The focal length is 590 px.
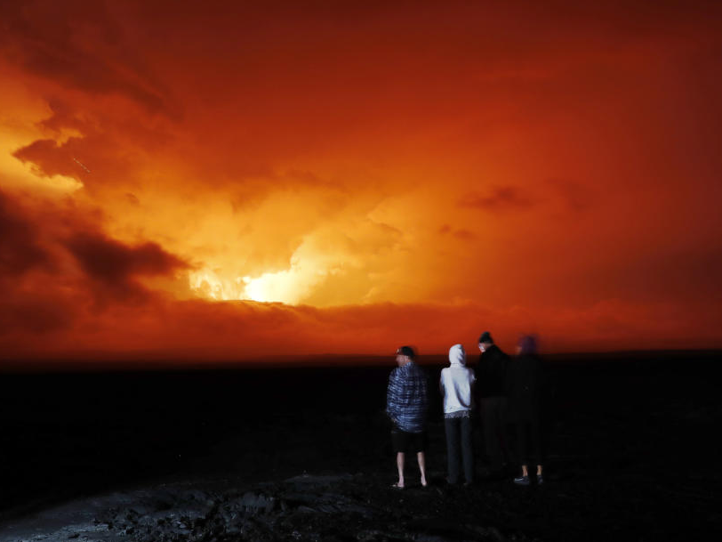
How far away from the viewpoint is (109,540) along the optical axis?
9.38m

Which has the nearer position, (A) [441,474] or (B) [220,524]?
(B) [220,524]

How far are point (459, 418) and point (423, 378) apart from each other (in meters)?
0.95

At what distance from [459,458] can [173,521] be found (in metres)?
4.94

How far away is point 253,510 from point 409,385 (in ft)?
10.7

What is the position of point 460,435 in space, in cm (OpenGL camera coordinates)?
(172, -288, -1026)

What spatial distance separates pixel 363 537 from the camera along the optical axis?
8.00 m

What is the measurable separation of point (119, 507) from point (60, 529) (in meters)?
1.06

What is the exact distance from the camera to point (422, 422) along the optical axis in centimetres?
998

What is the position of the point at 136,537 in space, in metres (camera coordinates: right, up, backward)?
(-3.54, -4.25, -9.28)

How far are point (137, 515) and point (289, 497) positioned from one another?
278cm

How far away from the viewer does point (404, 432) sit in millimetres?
9954

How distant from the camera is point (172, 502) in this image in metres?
11.0

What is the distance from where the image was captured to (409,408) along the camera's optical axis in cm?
987

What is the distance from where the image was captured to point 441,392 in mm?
10551

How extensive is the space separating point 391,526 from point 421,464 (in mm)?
1812

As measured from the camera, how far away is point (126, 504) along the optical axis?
11.2 metres

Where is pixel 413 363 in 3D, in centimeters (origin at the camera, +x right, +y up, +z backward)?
(89, -158, -992)

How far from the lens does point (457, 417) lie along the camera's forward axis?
1002 cm
